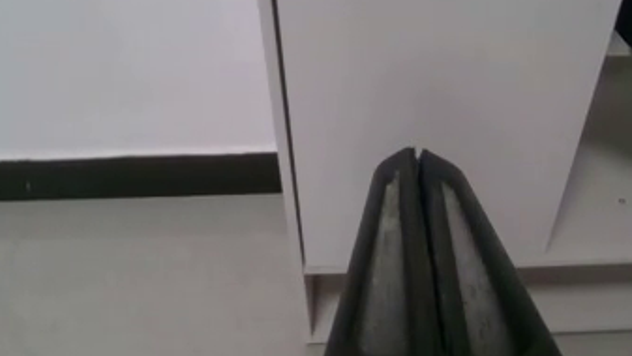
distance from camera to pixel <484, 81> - 46.0 centimeters
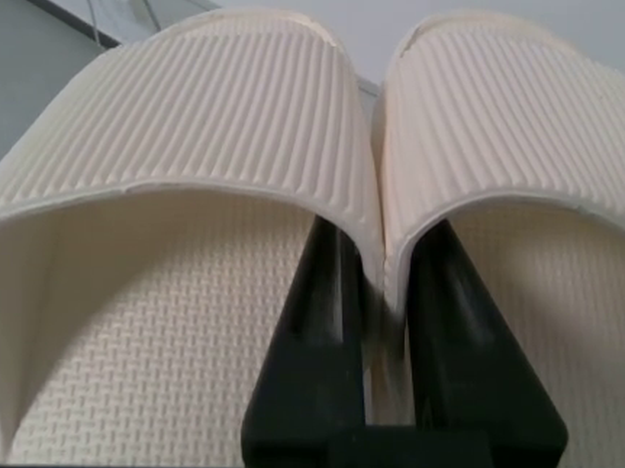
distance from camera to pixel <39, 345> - 18.1 centimeters
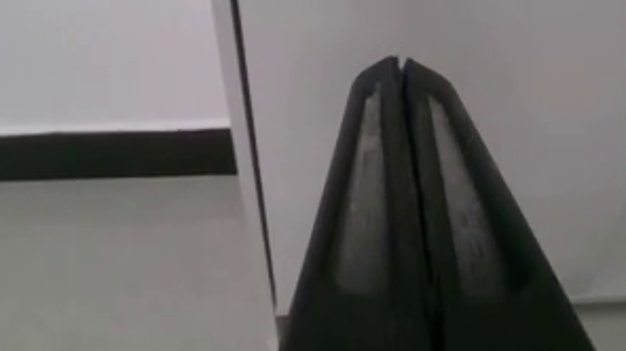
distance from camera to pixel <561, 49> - 34.7 centimeters
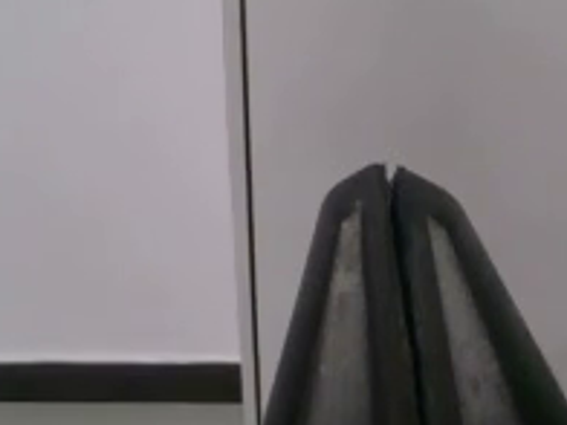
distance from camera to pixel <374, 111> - 51.7 centimeters
